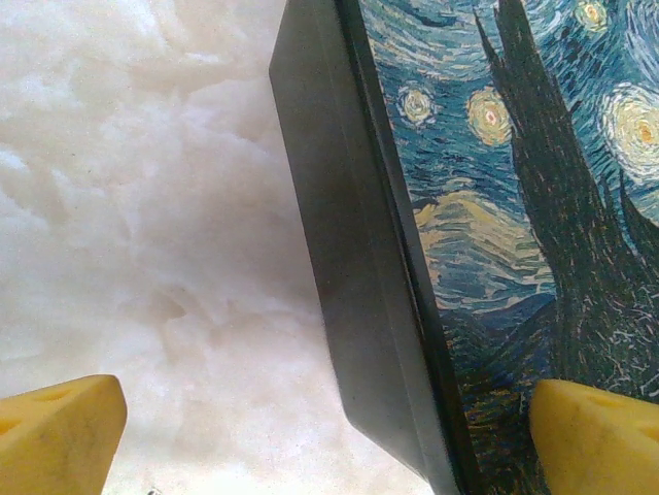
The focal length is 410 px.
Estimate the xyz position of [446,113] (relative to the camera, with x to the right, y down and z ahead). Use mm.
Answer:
(32, -36, 106)

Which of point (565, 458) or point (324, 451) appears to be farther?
point (324, 451)

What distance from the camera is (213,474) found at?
151 millimetres

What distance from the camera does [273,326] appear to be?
0.166 meters

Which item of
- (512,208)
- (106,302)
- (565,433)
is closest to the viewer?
(565,433)

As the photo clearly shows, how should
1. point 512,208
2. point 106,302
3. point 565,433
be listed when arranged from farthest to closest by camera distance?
point 106,302, point 512,208, point 565,433

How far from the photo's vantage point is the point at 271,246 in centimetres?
17.1

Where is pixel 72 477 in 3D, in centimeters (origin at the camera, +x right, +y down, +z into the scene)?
(-4.8, 4.3, 7.6)

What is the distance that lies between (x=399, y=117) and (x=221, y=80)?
0.350 feet

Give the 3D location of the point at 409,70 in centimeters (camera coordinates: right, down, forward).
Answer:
(2.3, -4.7, 10.5)

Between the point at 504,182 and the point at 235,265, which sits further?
the point at 235,265

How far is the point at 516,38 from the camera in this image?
0.388ft

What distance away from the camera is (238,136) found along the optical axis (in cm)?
17.5

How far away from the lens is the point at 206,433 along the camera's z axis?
15.3cm

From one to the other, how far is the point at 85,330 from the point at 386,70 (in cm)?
13.5

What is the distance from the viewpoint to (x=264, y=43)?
0.185m

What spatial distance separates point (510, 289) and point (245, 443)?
115mm

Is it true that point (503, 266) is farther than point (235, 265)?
No

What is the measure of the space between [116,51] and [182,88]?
0.098 feet

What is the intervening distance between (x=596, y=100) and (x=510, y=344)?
0.082 meters

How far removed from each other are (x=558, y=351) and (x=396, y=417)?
0.048 metres

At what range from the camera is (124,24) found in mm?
169

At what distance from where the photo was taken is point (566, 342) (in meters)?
0.105
